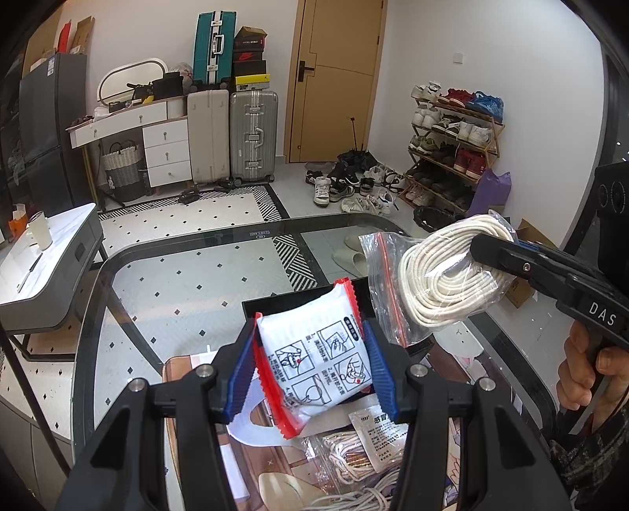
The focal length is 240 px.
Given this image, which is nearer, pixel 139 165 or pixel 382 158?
pixel 139 165

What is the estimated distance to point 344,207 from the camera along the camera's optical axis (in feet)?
4.927

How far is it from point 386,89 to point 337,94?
0.518 meters

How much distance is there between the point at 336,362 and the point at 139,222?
5.349ft

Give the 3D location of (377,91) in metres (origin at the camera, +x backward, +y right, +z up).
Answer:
(-2.008, 0.669, 1.778)

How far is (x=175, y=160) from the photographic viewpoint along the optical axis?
4.682ft

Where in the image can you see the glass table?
(157, 275)

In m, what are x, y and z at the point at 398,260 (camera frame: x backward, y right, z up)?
(-0.151, 0.055, 0.001)

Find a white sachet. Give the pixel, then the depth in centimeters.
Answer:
(316, 364), 9.5 centimeters

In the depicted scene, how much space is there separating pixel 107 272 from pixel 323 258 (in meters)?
0.893

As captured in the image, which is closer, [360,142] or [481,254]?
[481,254]

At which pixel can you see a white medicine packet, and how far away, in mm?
(383,431), 182 mm

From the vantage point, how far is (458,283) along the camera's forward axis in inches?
5.06

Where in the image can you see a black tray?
[256,310]

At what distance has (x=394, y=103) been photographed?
6.162 feet

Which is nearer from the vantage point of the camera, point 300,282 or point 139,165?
point 300,282

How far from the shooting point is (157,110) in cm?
113.2

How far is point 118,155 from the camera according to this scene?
120.0 centimetres

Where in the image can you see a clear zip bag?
(387, 275)

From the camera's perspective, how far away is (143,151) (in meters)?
1.334

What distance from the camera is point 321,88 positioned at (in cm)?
184.9

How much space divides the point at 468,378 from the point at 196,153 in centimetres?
185.0
